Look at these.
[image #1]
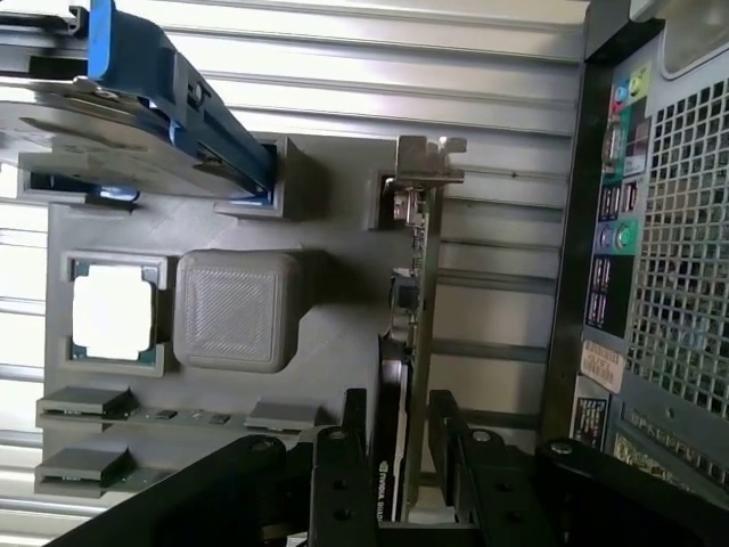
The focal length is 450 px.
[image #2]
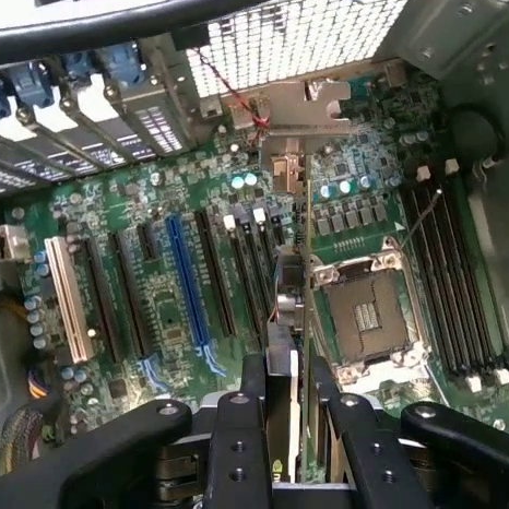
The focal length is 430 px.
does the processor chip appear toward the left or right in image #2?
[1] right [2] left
[1]
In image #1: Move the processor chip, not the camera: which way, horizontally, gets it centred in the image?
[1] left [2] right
[2]
